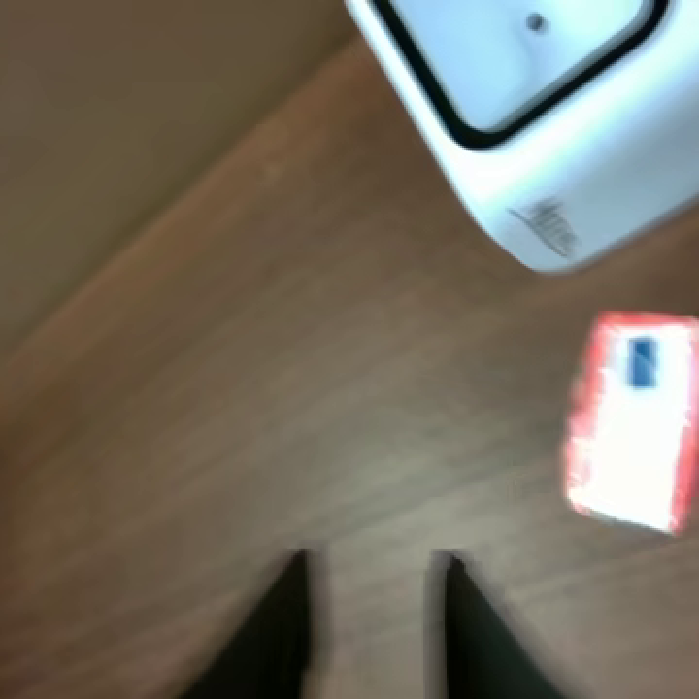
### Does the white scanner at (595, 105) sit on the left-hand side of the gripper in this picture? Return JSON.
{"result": false}

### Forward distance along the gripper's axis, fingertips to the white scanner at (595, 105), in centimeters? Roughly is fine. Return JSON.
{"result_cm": 12}

